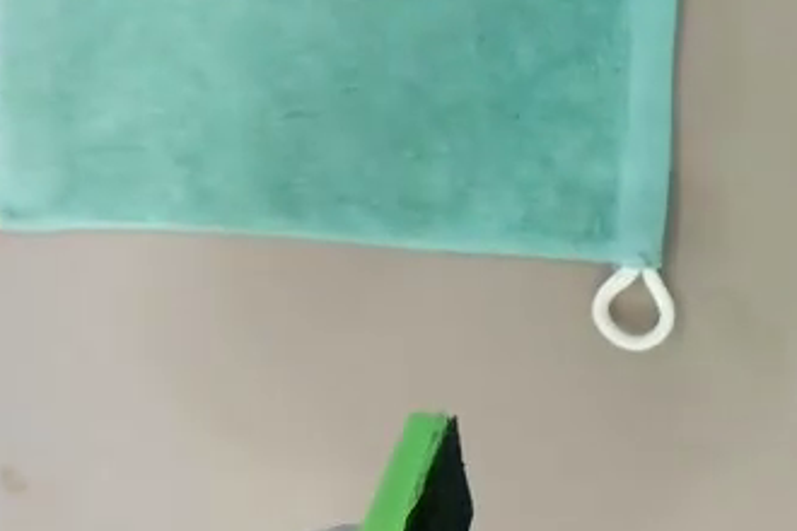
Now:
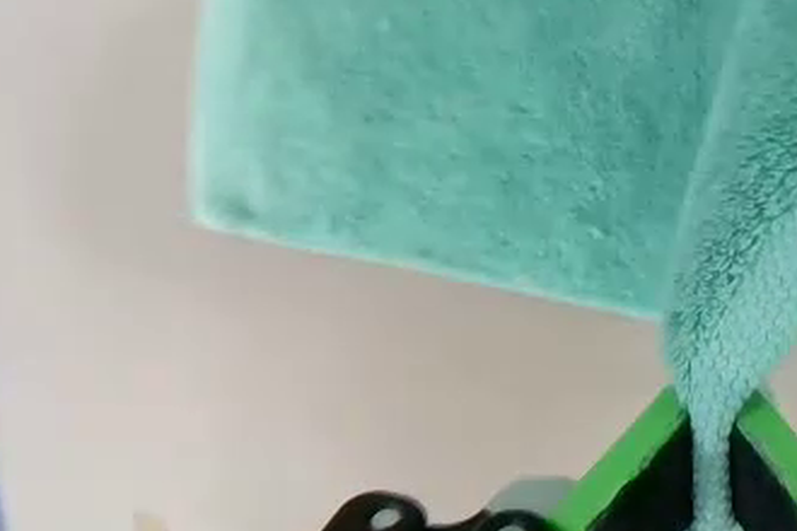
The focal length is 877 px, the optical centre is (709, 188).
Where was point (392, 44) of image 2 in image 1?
[72, 71]
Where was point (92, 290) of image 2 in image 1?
out of view
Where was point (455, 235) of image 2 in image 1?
[122, 201]
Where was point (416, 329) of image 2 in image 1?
[113, 281]
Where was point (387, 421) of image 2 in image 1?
[112, 363]
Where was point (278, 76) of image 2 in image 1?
[19, 111]
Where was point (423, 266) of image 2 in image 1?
[109, 230]
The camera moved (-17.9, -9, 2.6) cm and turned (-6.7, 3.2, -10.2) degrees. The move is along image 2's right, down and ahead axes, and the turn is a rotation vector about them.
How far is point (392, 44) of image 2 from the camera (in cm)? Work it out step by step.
Match in image 1: (72, 71)
Lens distortion: too large to triangulate
Depth by eye ≈ 25.4 cm
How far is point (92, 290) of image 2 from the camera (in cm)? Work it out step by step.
Match in image 1: out of view, so can't triangulate
Depth by eye ≈ 27.7 cm
